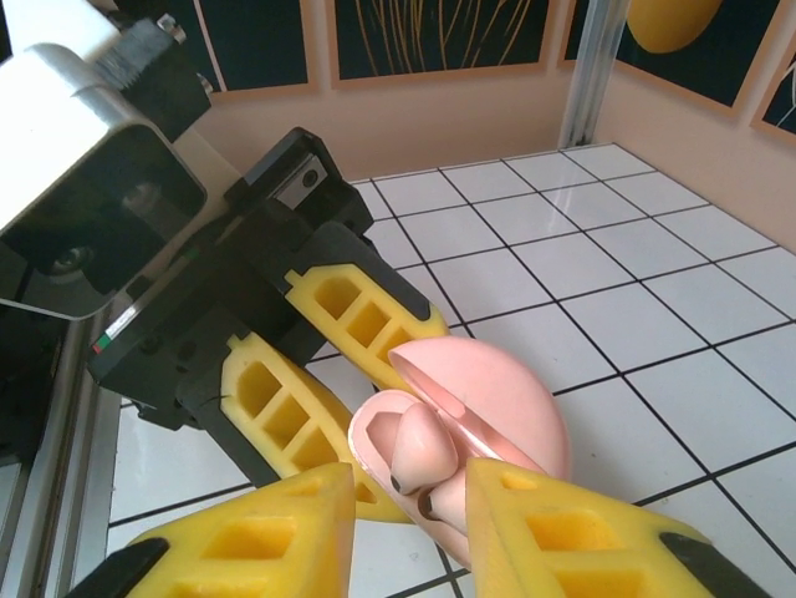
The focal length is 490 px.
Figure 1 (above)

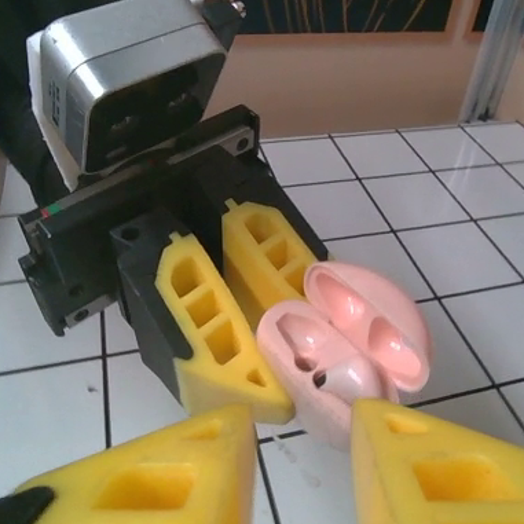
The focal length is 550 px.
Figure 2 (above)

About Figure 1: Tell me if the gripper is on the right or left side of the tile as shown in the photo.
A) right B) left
B)
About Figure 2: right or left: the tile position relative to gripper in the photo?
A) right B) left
A)
